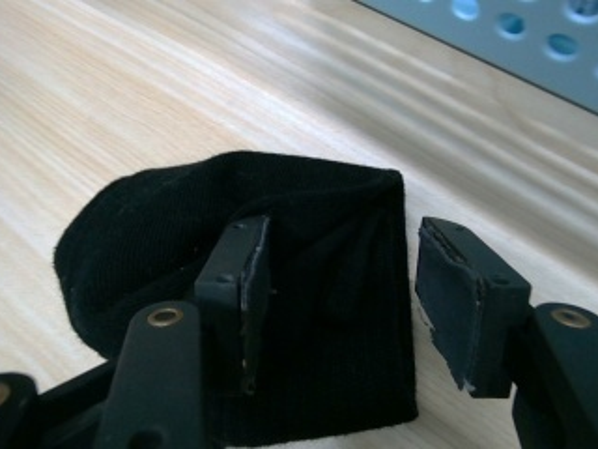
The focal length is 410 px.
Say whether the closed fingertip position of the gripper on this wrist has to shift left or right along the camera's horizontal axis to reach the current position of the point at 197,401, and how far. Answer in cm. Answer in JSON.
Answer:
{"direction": "left", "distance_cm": 2.5}

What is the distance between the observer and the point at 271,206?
4.14 inches

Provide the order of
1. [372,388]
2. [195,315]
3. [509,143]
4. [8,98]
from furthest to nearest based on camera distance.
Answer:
[8,98]
[509,143]
[372,388]
[195,315]

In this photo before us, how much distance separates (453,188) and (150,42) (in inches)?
5.53

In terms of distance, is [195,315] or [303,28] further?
[303,28]

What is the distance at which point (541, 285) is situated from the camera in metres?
0.117

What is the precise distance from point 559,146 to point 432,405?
0.089 meters

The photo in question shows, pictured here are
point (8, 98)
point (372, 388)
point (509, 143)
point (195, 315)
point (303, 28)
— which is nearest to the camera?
point (195, 315)

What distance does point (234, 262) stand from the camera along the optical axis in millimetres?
78

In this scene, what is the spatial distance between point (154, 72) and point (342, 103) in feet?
0.273

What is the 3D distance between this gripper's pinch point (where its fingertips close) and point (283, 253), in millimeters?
16

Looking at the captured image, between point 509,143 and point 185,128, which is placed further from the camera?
point 185,128

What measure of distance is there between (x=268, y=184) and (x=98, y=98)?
0.342 ft

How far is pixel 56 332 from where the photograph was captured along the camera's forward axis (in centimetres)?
15.1

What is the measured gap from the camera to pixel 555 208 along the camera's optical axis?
0.398 ft

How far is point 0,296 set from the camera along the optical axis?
0.161m

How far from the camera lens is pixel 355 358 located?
102 millimetres

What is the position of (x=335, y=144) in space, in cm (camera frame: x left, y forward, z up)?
(-1.3, 14.4, 2.8)

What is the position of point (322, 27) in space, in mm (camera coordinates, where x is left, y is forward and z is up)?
(-9, 158, 77)

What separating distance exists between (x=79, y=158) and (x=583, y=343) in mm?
179

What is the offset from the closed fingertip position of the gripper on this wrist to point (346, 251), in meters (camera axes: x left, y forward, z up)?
(-0.002, 0.001, -0.001)

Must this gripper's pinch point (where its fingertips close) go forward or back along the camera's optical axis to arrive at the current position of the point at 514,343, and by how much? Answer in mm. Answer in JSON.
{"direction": "back", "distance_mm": 42}

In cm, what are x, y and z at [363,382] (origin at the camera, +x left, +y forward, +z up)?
(-1.6, 9.8, -3.8)

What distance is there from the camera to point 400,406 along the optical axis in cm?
10.0

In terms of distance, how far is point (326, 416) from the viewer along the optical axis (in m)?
0.097

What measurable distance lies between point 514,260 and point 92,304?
0.120 m

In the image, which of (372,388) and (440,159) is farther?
(440,159)
